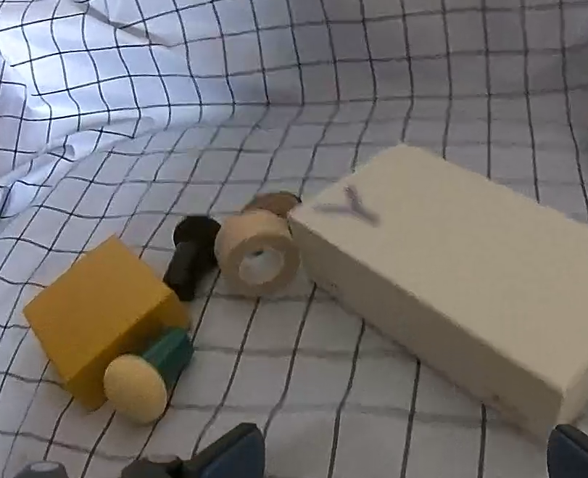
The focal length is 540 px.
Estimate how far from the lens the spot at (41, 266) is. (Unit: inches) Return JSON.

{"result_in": 16}

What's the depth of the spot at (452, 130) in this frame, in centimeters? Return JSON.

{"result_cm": 42}

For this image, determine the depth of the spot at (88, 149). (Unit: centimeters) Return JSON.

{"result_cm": 53}

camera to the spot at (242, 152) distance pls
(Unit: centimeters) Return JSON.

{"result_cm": 46}

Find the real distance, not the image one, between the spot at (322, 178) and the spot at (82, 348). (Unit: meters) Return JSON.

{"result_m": 0.22}

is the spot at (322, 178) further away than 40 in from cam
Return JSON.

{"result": false}

